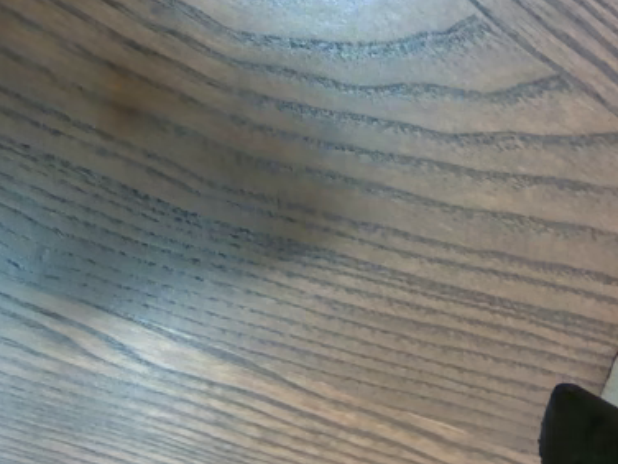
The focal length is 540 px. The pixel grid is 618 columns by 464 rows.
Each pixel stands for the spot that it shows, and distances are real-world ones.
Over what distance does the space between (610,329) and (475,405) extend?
0.183 feet

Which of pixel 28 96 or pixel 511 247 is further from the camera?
pixel 511 247

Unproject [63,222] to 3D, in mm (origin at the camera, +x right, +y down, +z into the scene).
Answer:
(-67, -2, 139)

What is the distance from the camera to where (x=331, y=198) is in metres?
0.155

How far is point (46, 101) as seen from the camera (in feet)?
0.408

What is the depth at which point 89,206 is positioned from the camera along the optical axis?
0.139m

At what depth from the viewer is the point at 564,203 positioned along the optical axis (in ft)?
0.572

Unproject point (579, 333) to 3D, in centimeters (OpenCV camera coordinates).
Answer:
(9.7, 3.7, 20.3)

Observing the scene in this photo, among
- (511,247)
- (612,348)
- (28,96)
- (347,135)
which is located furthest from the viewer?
(612,348)

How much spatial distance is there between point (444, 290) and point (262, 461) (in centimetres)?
9.3

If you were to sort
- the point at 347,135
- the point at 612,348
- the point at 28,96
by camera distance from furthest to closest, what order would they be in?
the point at 612,348 > the point at 347,135 > the point at 28,96

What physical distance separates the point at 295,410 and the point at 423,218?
0.270 feet

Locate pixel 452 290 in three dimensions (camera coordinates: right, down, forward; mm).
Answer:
(47, 19, 181)

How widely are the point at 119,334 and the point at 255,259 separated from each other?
48 millimetres

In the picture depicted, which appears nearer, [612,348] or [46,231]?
[46,231]

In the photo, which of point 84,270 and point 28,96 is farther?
point 84,270

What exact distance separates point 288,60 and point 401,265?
2.91 inches

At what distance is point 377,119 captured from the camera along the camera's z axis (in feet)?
0.482

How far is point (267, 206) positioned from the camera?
0.497ft

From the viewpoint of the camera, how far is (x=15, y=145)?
0.127 meters

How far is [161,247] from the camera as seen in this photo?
150mm

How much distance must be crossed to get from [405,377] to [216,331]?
7.2 cm

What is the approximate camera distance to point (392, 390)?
0.196 metres
